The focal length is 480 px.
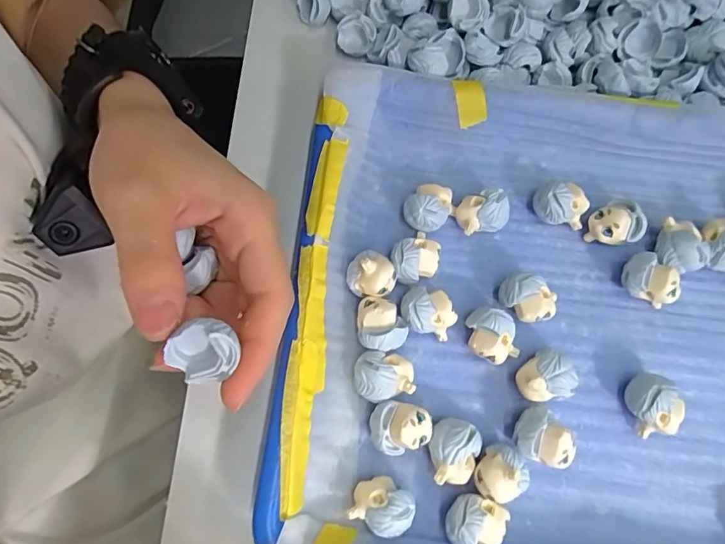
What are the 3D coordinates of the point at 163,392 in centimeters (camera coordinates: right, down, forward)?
(-13.5, 8.2, 33.5)

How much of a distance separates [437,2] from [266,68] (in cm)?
11.1

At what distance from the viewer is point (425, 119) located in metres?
0.265

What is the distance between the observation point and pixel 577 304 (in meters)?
0.251

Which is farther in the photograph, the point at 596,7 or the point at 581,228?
the point at 596,7

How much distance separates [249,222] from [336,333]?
3.22 inches

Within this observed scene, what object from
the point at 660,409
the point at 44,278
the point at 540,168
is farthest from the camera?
the point at 540,168

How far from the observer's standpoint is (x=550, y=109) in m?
0.256

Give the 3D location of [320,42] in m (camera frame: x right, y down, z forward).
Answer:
(-0.026, -0.142, 0.297)

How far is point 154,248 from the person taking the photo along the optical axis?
0.166m

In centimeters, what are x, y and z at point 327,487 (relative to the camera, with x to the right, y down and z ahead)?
(-1.6, 10.2, 23.1)

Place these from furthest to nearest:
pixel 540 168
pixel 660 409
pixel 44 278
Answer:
pixel 540 168 → pixel 44 278 → pixel 660 409

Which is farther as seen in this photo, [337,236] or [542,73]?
[542,73]

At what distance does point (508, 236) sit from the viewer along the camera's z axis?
263 millimetres

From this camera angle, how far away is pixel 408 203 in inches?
9.99

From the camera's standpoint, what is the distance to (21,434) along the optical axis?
0.276m

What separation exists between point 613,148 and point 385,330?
16.5cm

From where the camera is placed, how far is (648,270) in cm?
23.5

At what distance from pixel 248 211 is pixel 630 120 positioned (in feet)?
0.688

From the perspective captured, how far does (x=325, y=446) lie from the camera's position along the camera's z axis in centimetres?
23.2

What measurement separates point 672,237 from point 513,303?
93mm

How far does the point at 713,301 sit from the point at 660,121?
0.101 metres
